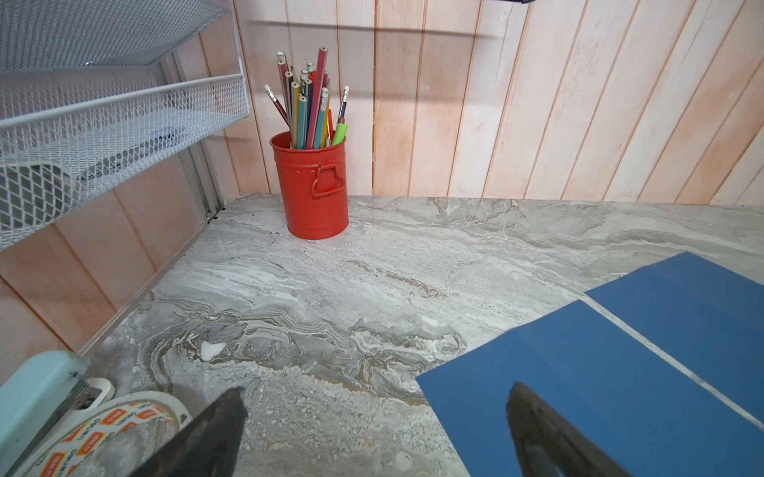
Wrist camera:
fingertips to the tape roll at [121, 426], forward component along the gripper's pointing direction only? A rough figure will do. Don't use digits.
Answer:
Forty-eight millimetres.
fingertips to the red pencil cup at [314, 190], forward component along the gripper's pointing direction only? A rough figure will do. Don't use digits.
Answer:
Two hundred forty-seven millimetres.
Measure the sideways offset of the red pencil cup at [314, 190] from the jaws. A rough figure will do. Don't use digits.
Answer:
Seventy-four millimetres left.
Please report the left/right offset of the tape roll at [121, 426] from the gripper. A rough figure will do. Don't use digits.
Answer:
One hundred seventy-six millimetres left.
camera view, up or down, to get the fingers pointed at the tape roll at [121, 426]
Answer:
Down.
